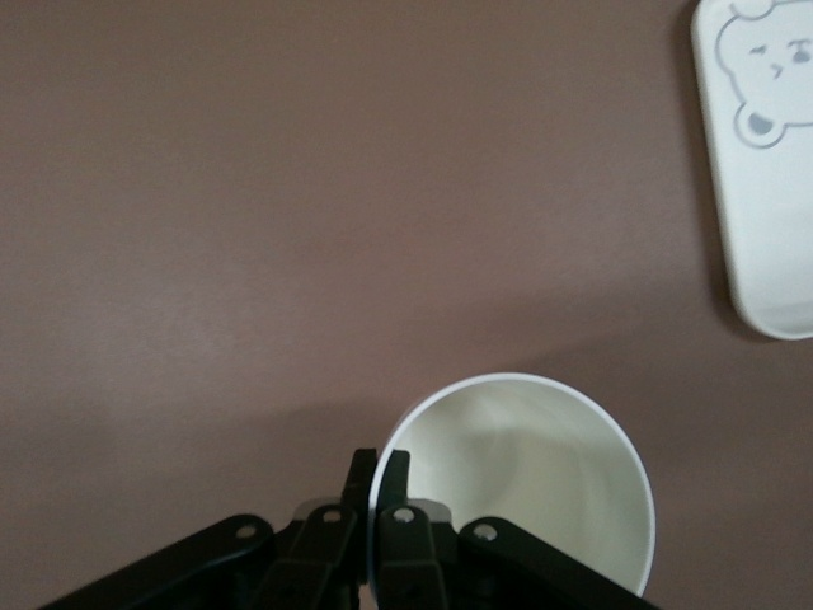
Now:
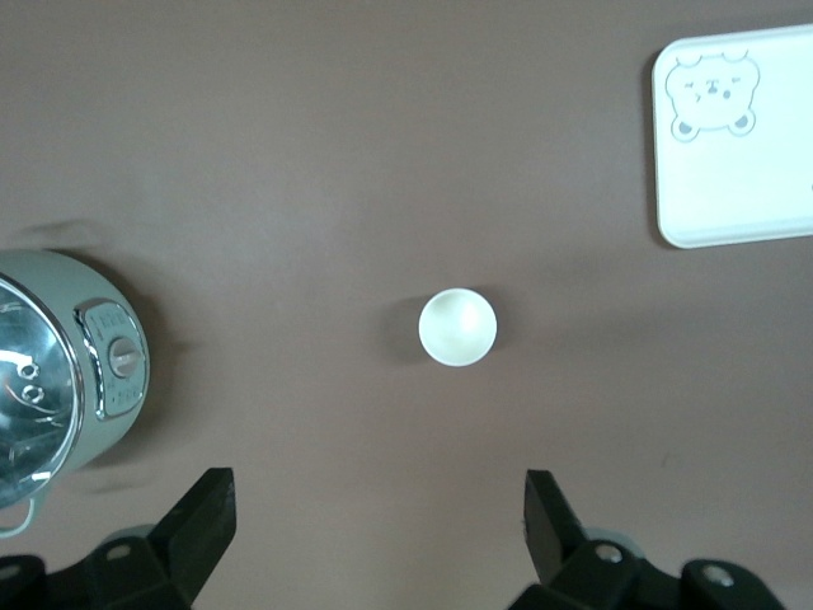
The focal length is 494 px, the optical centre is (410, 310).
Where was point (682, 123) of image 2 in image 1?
[755, 115]
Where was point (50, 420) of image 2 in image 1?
out of view
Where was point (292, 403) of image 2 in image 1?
out of view
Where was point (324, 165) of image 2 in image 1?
[101, 215]
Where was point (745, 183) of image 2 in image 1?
out of view
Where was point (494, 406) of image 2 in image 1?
out of view
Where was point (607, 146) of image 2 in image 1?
[624, 161]
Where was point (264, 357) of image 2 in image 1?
out of view
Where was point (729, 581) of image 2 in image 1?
on the gripper
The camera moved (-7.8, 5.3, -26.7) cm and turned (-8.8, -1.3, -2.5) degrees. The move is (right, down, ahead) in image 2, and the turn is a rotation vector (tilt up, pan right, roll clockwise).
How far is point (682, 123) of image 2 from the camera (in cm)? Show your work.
Match in image 1: (755, 115)
Lens distortion: small
With the camera's turn undone = (755, 115) rotated by (8.8, 1.3, 2.5) degrees = (810, 34)
Shift in x = 810 − 682 = 128 px
Pixels from centre = 810 − 410 = 400 px
Depth = (focal length × move right − pixels from centre × move ahead) ÷ shift = (494 × (-7.8) − 400 × (-26.7)) ÷ 128 = (-3853.2 − (-10680)) ÷ 128 = 6826.8 ÷ 128 = 53.3 cm
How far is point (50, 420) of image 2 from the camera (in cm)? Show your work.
Match in image 1: out of view, so can't triangulate
Estimated depth ≈ 50.6 cm
